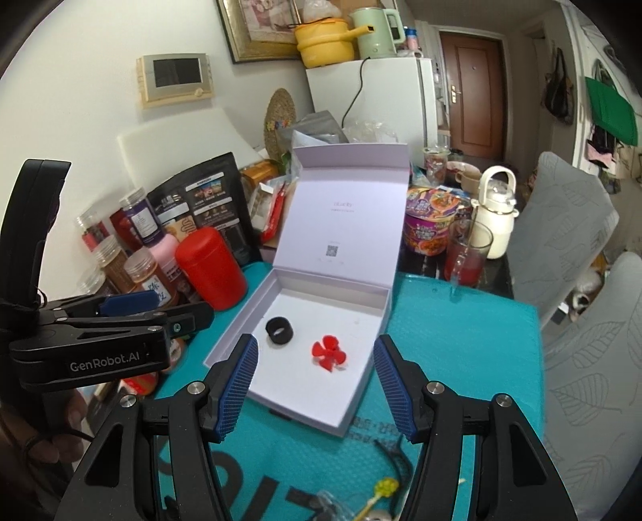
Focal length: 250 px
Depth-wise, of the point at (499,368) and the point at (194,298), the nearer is the point at (499,368).
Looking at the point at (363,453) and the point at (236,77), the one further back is the point at (236,77).
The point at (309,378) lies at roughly 0.342 meters from the camera.
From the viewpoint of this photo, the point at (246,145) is 0.614 meters away.
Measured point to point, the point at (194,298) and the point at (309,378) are 0.310 meters apart.
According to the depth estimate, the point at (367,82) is 0.714 meters from the camera.
